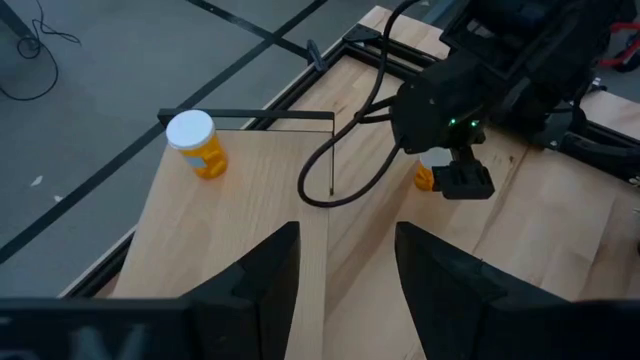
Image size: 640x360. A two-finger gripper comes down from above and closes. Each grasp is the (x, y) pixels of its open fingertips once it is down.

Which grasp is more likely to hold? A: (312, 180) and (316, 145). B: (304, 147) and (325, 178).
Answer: B

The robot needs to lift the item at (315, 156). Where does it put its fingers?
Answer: [[303, 152], [326, 166]]

